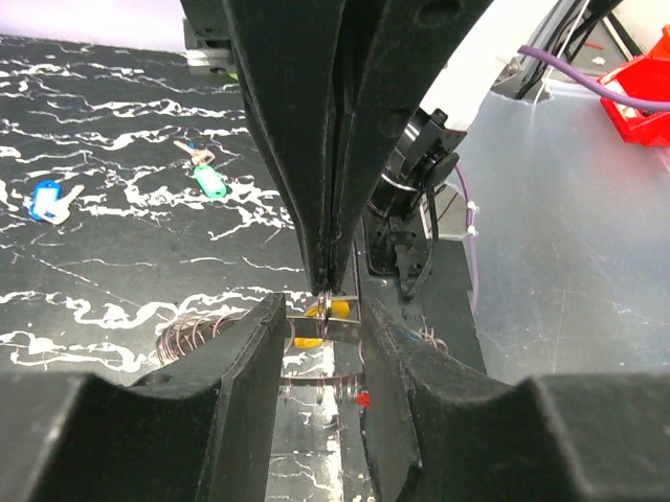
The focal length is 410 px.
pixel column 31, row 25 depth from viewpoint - 55 cm.
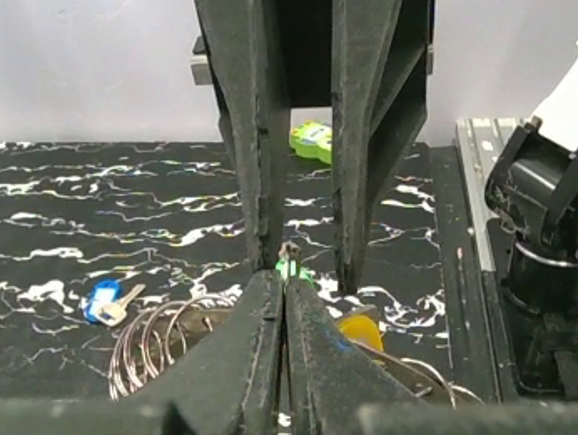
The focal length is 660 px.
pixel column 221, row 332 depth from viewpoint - 10 cm.
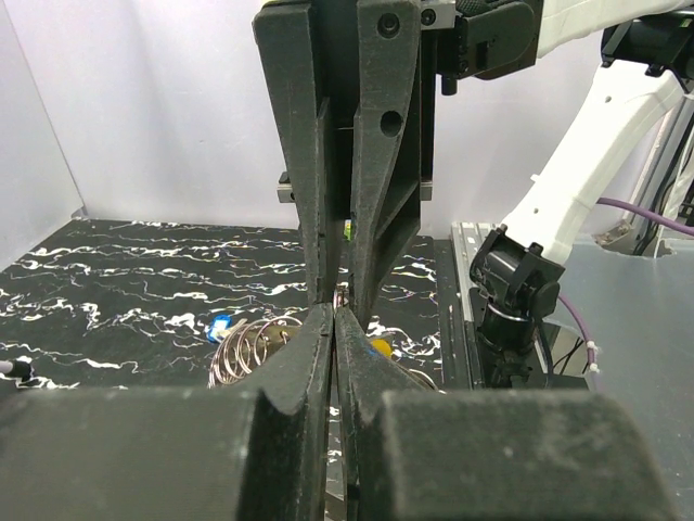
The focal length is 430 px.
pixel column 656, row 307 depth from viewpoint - 58 cm.
